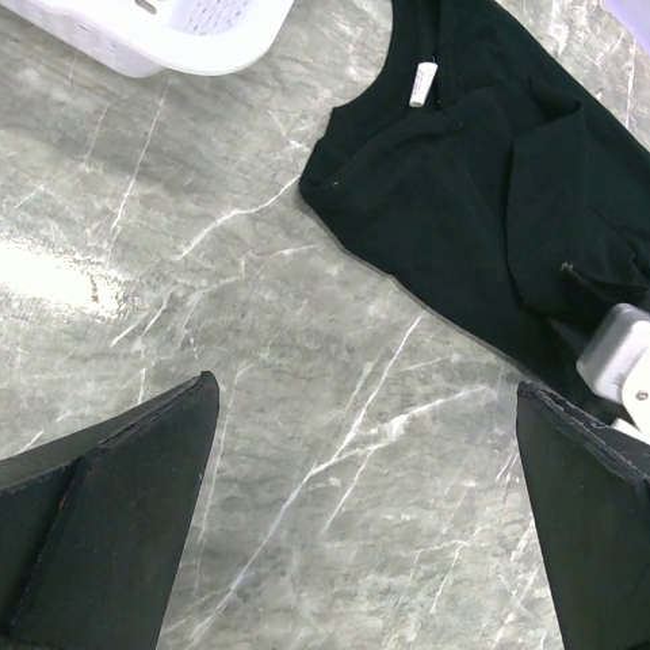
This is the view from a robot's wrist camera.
**Is the black cloth at (467, 195) currently positioned left of the claw? True or false?**
false

**Toward the white label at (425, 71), does the black cloth at (467, 195) need to move up or down in the image?**
up

**State which way the white label must move sideways for it to be horizontally centred in the photo.**
left

